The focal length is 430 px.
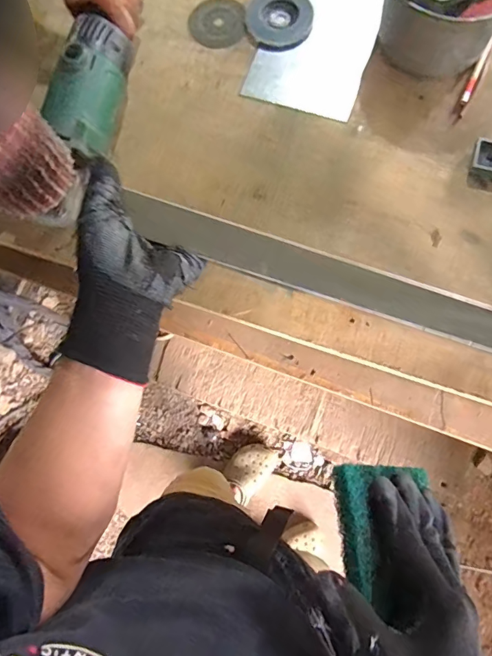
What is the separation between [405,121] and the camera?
0.587 metres

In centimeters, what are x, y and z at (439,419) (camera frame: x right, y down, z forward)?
(24.6, 11.6, 53.7)

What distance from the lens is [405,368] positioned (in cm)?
50.0

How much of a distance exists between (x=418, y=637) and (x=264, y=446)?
1042mm

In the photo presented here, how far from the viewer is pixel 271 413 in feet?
4.289

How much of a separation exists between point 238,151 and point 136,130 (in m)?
0.144

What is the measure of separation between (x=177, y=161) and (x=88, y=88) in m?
0.130

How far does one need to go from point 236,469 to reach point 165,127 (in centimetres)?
94.0

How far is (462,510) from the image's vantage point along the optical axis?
123.0 cm

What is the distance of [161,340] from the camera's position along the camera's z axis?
1336mm

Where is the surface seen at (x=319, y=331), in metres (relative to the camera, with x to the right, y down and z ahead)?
(0.089, 0.004, 0.516)

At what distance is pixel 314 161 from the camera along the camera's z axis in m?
0.581

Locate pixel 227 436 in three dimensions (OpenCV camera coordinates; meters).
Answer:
(-0.058, 0.337, 1.321)

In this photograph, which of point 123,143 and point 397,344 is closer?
point 397,344

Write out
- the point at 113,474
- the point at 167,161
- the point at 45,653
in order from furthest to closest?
the point at 167,161, the point at 113,474, the point at 45,653

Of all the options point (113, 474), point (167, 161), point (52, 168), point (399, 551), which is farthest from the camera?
point (167, 161)

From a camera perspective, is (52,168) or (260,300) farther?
(260,300)

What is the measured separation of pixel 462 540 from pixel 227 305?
113.3 cm

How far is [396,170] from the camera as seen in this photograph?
566 mm

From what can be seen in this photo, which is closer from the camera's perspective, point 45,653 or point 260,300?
point 45,653

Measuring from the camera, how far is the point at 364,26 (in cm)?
64.5

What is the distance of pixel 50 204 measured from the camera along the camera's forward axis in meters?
0.470

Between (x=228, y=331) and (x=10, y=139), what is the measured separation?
1.034 ft
